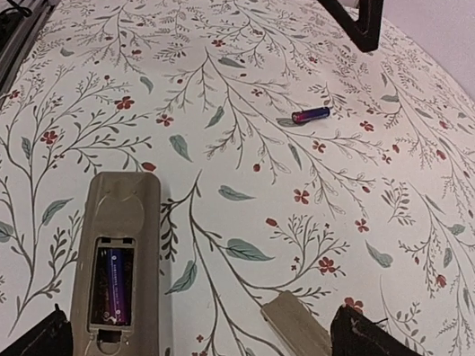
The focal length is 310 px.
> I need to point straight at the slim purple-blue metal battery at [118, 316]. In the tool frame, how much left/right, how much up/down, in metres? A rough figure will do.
left 0.04 / down 0.04
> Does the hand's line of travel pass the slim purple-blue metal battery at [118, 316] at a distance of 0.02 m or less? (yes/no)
no
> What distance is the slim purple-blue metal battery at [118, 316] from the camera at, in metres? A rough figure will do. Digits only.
0.14
